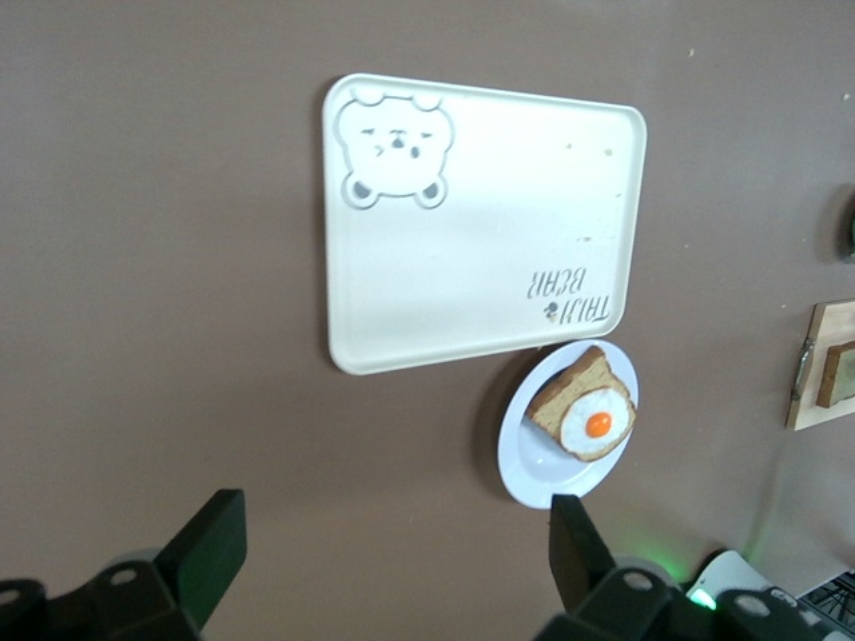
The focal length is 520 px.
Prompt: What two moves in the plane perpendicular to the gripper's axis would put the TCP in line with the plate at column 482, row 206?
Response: right: 6.1 centimetres, then up: 15.2 centimetres

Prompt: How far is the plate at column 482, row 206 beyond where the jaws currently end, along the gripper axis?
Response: about 37.4 centimetres

